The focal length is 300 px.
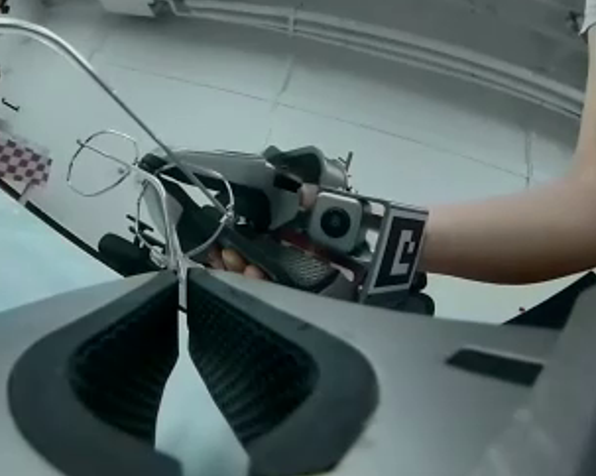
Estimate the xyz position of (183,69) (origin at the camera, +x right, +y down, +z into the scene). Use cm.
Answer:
(-118.7, -184.4, 277.8)

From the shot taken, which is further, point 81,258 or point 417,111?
point 417,111

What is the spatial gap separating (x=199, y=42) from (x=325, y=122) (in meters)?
1.758

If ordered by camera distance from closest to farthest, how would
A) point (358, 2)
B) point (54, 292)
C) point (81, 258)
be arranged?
1. point (54, 292)
2. point (81, 258)
3. point (358, 2)

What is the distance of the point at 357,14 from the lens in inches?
105.02

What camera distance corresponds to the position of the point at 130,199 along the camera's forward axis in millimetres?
2690

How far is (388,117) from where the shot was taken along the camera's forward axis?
291.2 centimetres

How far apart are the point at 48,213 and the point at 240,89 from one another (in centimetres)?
263.8

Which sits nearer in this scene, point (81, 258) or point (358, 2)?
point (81, 258)

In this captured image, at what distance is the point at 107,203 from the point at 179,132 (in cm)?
109.8

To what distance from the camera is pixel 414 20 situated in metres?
2.686

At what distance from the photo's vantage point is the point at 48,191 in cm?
261.1

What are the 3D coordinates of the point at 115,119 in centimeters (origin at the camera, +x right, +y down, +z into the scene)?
(-199.8, -125.2, 269.8)

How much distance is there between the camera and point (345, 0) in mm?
2611

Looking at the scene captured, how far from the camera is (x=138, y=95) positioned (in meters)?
2.730

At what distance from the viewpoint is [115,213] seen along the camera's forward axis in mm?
2674

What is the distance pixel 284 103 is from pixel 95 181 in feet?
7.258

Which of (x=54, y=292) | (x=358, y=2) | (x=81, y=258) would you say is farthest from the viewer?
(x=358, y=2)

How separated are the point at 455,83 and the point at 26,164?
4168mm

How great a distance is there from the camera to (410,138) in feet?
9.574

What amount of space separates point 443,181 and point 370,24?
5.190 feet

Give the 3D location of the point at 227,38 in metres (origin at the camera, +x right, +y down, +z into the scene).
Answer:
(-0.677, -2.244, 2.832)
